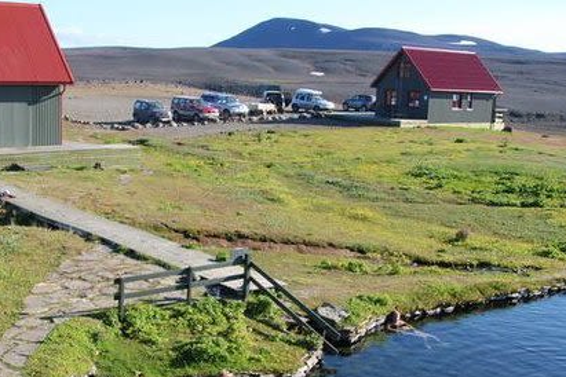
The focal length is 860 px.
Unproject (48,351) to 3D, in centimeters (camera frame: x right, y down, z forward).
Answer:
(-450, 314, 1612)

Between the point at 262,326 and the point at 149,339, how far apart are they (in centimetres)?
304

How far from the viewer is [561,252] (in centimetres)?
3148

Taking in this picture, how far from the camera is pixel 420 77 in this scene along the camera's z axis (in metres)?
69.5

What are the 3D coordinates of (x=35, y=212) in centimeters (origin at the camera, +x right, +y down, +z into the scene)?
(-790, 76, 2691)

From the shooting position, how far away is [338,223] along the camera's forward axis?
3202cm

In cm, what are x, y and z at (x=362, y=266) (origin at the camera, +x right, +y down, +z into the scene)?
(240, 236, 2616)

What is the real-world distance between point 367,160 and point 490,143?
12771mm

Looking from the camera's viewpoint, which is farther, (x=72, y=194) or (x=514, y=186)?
(x=514, y=186)

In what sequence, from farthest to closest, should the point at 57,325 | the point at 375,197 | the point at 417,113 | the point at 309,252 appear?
1. the point at 417,113
2. the point at 375,197
3. the point at 309,252
4. the point at 57,325

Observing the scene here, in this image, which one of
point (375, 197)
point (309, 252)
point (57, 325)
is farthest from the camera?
point (375, 197)

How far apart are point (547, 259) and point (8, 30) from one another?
25.3 metres

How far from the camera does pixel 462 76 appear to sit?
72110mm

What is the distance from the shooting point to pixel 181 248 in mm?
24416

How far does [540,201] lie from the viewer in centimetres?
4000

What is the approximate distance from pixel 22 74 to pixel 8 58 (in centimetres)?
111

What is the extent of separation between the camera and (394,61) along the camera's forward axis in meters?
71.1

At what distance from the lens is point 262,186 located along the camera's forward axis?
3750cm

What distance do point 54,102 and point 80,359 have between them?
24538 millimetres

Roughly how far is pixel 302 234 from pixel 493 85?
4828 centimetres

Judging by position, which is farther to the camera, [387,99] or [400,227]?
[387,99]

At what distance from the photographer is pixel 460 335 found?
2256cm
